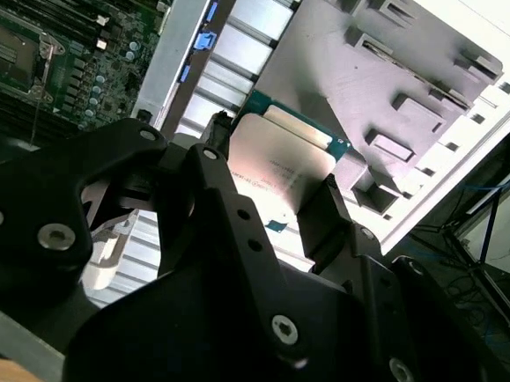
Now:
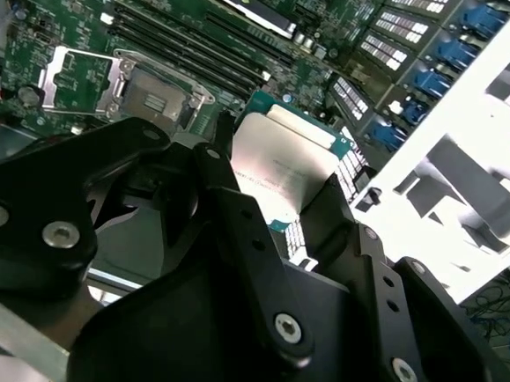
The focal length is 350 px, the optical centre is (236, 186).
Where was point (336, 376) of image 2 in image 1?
on the gripper
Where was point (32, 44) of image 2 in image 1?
out of view
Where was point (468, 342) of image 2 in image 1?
on the gripper
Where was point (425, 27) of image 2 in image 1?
out of view
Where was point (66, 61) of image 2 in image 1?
out of view
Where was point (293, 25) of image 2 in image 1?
out of view
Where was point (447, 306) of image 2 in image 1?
on the gripper
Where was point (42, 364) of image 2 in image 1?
on the gripper
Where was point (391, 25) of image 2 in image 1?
out of view
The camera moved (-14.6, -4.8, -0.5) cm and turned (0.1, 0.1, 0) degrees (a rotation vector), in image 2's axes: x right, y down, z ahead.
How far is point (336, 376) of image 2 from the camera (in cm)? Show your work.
In image 1: it moves with the camera, so can't triangulate
Estimated depth ~ 6.8 cm
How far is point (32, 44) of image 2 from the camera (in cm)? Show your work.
In image 1: out of view, so can't triangulate
Estimated depth ~ 31.7 cm
